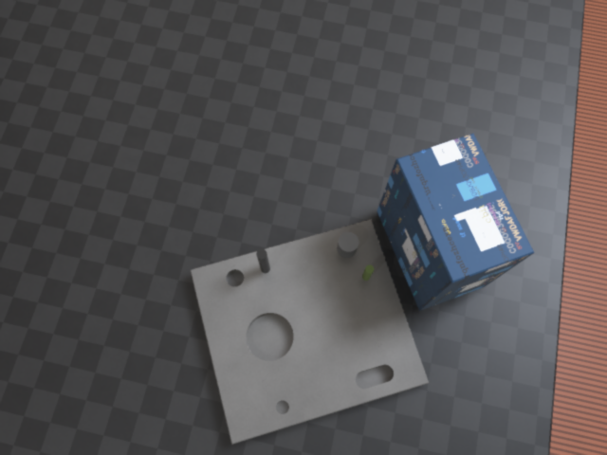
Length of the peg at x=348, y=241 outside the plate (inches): 0.6
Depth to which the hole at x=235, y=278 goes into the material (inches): 0.3
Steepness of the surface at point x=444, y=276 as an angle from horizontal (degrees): 89
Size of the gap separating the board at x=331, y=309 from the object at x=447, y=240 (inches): 0.3
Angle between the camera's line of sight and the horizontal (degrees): 72
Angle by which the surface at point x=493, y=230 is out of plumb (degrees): 90
